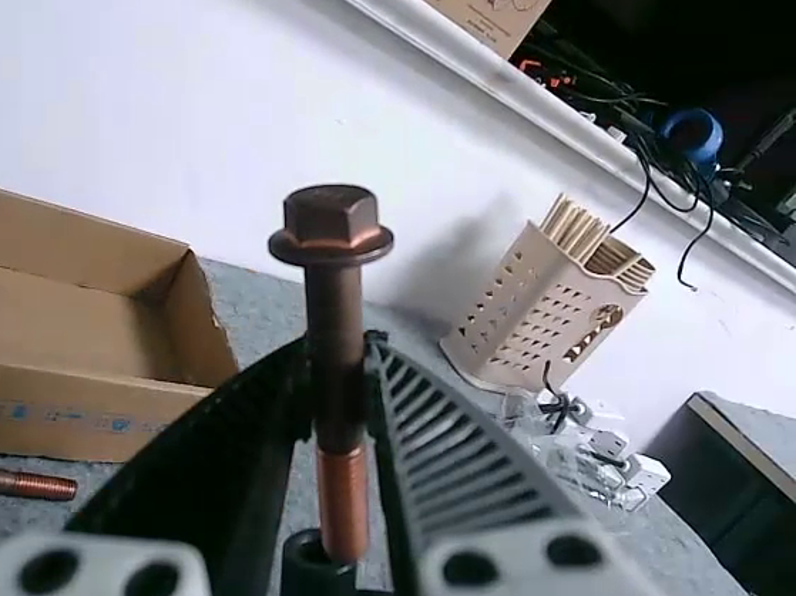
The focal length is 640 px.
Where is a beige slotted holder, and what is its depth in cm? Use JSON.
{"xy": [554, 305], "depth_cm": 66.2}
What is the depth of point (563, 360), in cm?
72.1
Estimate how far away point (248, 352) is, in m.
0.492
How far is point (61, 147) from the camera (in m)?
0.472
